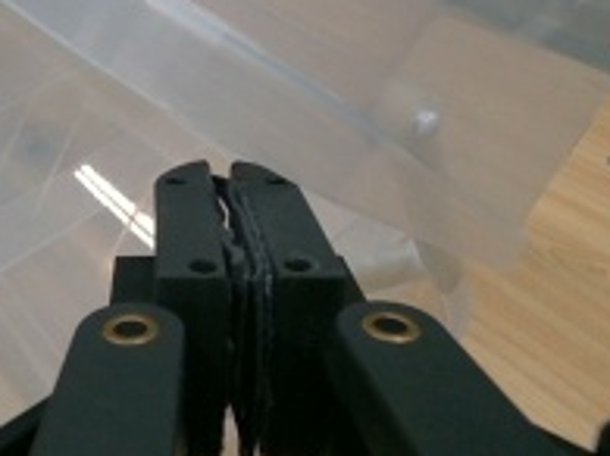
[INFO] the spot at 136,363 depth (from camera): 2.5 in
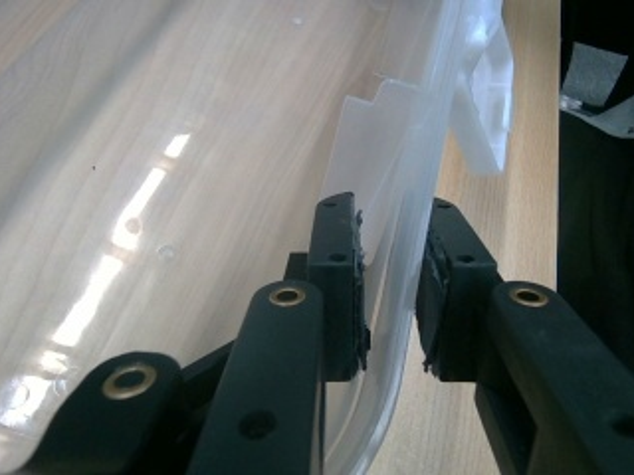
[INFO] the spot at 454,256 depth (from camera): 3.2 in
